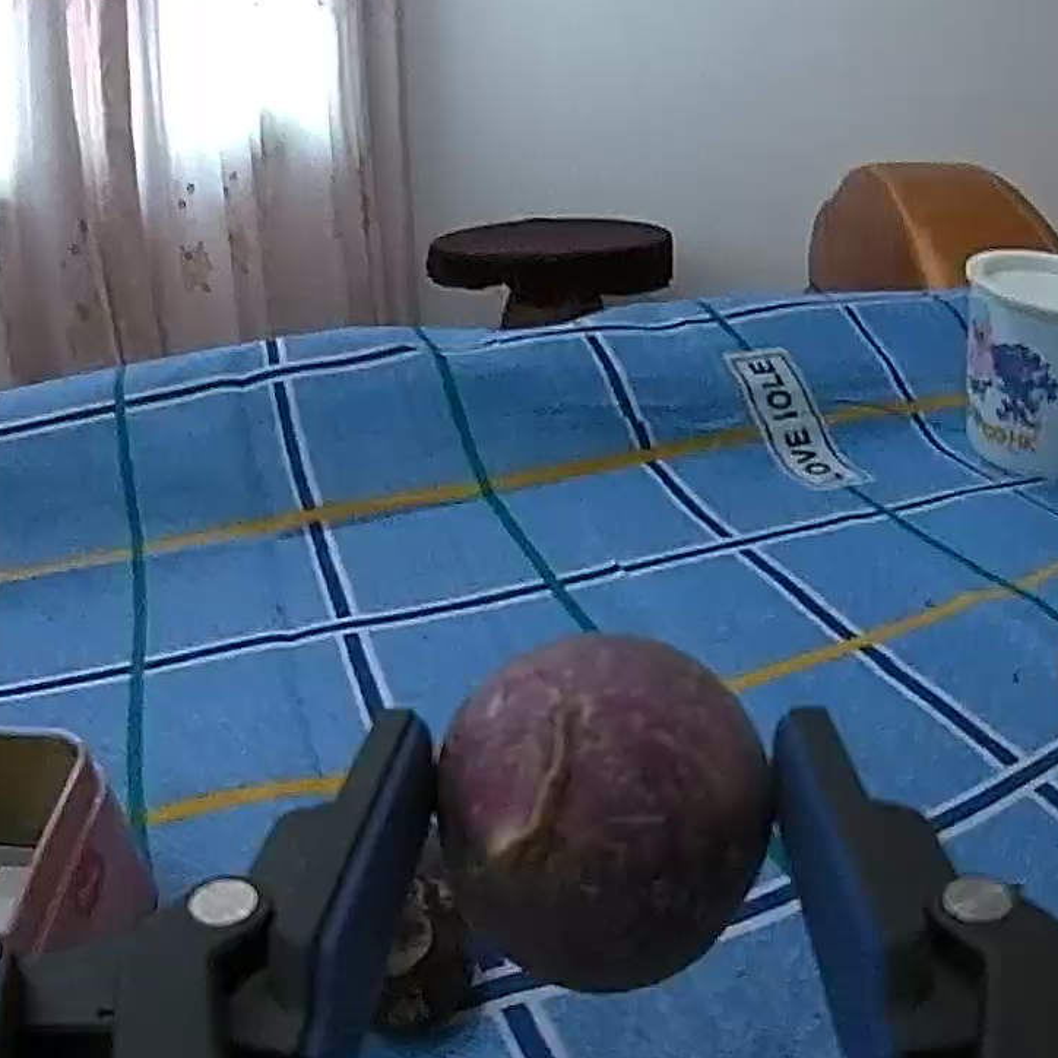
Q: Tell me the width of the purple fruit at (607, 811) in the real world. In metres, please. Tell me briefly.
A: The purple fruit at (607, 811) has a width of 0.042 metres.
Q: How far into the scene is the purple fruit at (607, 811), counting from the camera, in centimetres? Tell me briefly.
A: From the lens, the purple fruit at (607, 811) is about 9.7 centimetres away.
